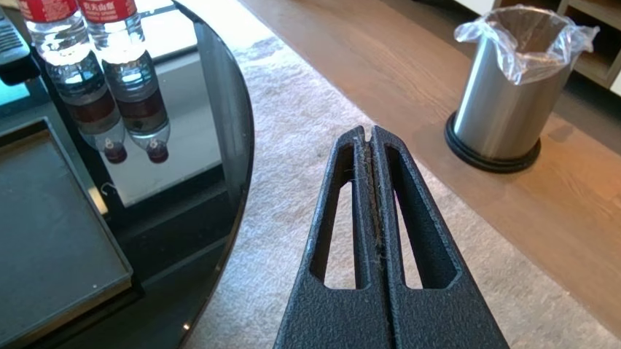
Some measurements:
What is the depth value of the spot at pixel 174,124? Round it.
Depth: 54 centimetres.
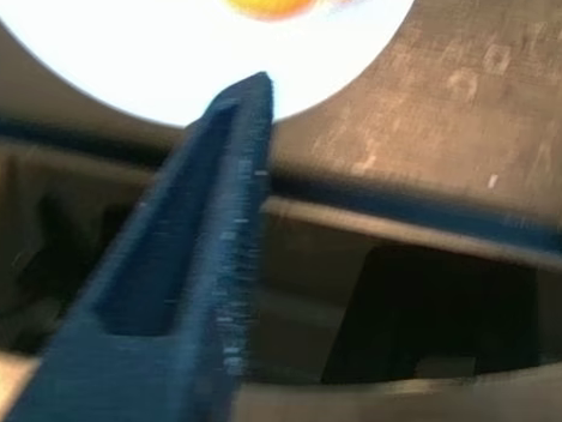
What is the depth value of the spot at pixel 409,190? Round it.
Depth: 25 centimetres.
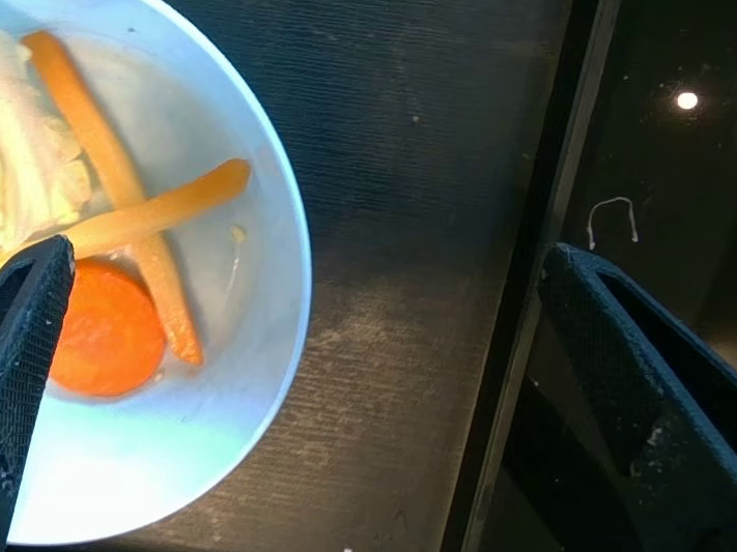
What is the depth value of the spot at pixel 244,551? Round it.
Depth: 20 centimetres.
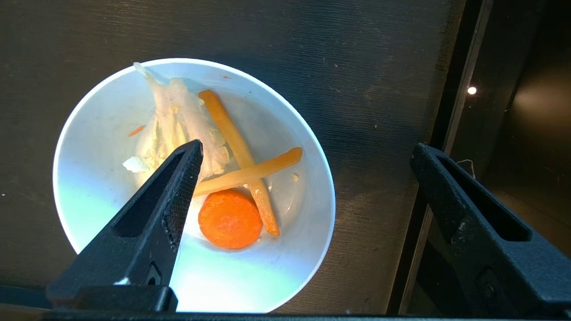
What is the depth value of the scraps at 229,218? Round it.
Depth: 16 centimetres.
